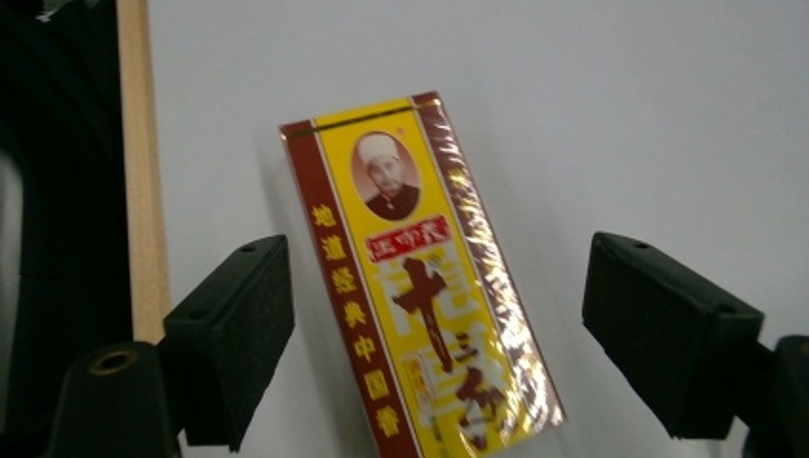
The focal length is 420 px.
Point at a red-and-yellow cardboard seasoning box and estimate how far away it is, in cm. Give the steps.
Pixel: (456, 386)
Edge pixels: (333, 308), (499, 250)
Span in pixels = √((499 − 333)² + (308 − 250)²) = 176 px
Actual span ≈ 5.8 cm
Depth = focal length × actual span ÷ span in pixels = 420 × 5.8 ÷ 176 = 13.8 cm
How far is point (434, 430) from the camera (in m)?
0.13
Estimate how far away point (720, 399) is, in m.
0.07
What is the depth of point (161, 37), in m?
0.17
